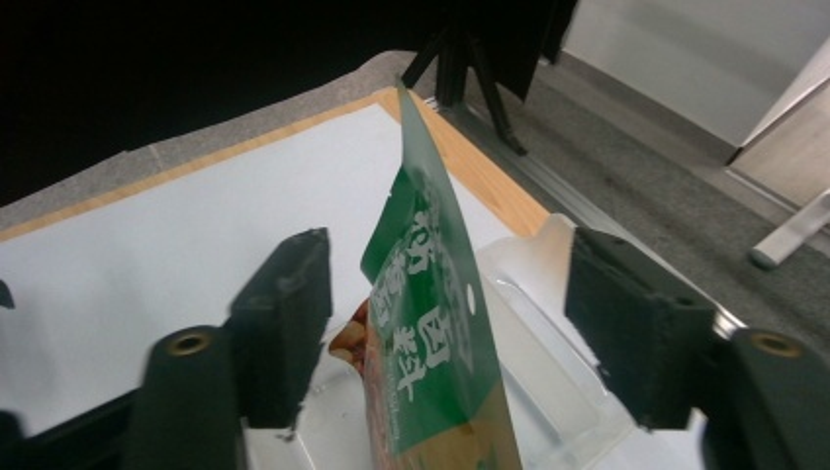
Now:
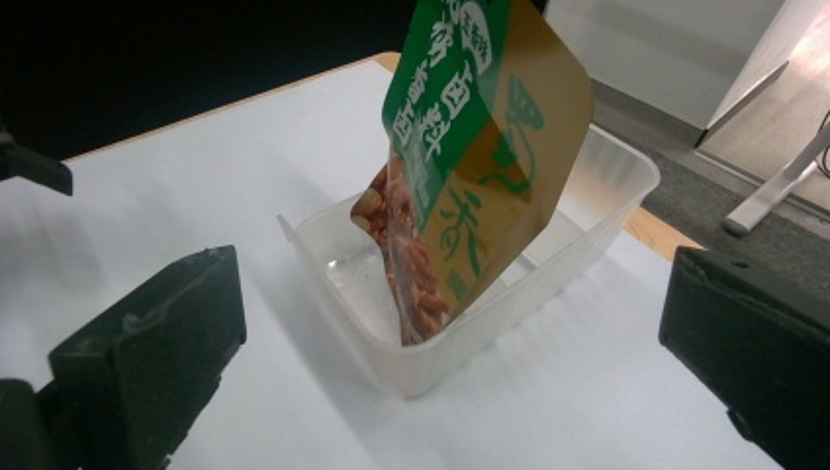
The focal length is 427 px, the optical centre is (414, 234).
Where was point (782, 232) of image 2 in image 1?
[814, 267]
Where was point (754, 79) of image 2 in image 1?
[800, 91]
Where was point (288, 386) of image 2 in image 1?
out of view
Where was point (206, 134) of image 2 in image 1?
[187, 197]
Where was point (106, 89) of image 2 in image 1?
[110, 83]
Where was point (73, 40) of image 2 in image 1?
[74, 34]
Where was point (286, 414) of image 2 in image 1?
out of view
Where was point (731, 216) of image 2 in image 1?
[759, 247]
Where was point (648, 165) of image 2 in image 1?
hidden
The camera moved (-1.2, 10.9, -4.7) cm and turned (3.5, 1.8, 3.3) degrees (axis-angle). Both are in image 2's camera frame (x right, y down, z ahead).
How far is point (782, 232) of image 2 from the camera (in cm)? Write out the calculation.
Match in image 1: (814, 267)
Lens distortion: small
With the camera's turn undone = (814, 267) rotated by (-3.5, -1.8, -3.3) degrees = (793, 270)
Shift in y = 270 − 232 = 38 px
Pixels from centre = 270 − 234 = 36 px
Depth = (focal length × move down − pixels from centre × move ahead) / shift = (427 × 10.9 − 36 × (-4.7)) / 38 = (4654.3 − (-169.2)) / 38 = 4823.5 / 38 = 126.9 cm
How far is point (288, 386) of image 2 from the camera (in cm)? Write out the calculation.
Match in image 1: out of view, so can't triangulate
Depth ≈ 27.9 cm
